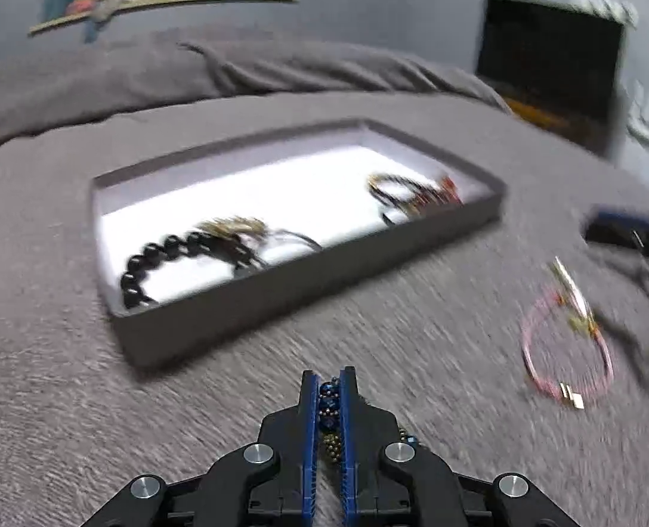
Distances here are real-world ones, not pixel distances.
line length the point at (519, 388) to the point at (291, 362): 10.7 centimetres
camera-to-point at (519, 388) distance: 14.6 centimetres
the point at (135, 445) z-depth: 11.9 centimetres
